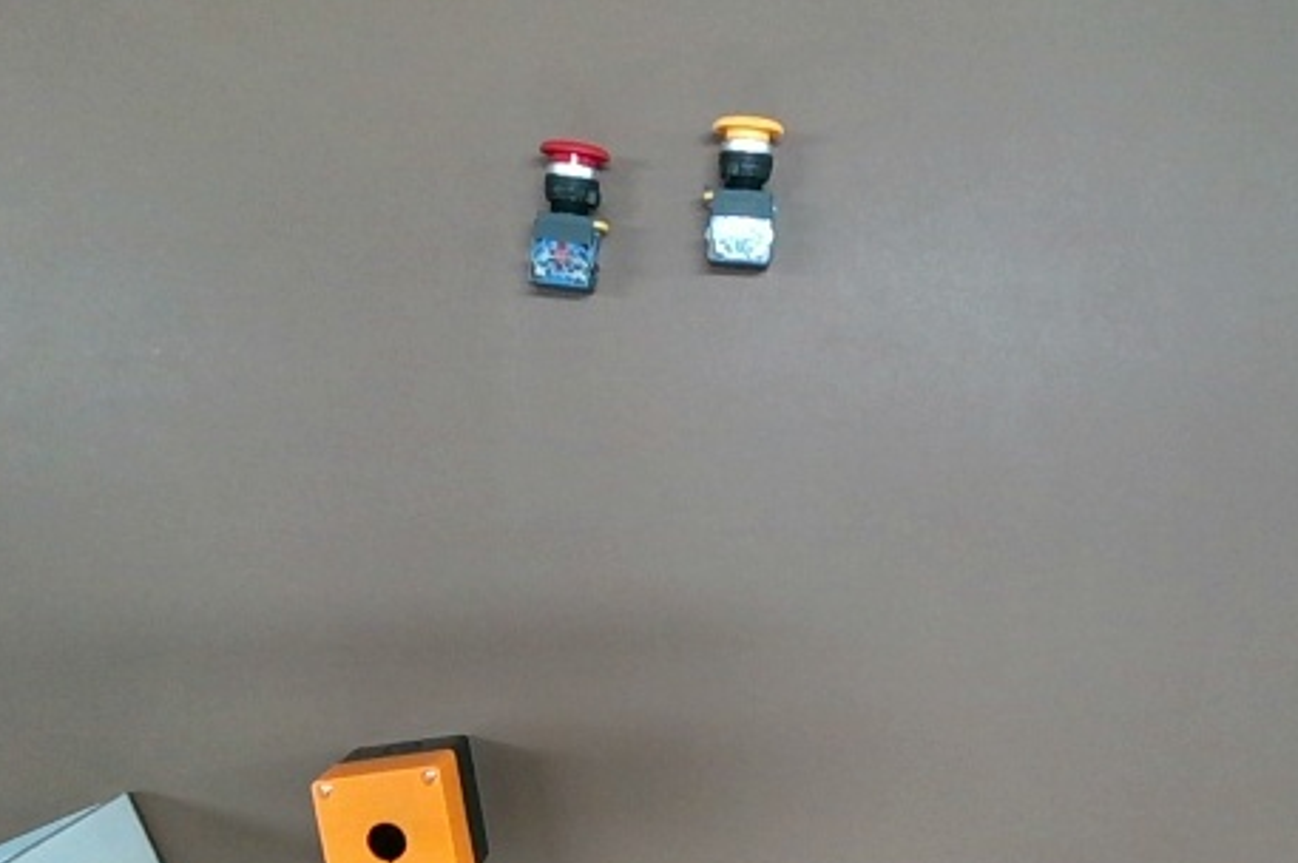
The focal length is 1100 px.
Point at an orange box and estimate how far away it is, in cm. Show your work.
Position in the image: (399, 810)
Opposite edges: (323, 840), (482, 812)
Span in pixels = sqrt((482 - 323)**2 + (840 - 812)**2) = 161 px
Real span ~ 8.7 cm
Depth = focal length * real span / span in pixels = 1100 * 8.7 / 161 = 59.4 cm
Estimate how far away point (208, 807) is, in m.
0.659
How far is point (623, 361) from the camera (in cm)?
63.0
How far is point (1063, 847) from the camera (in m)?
0.658
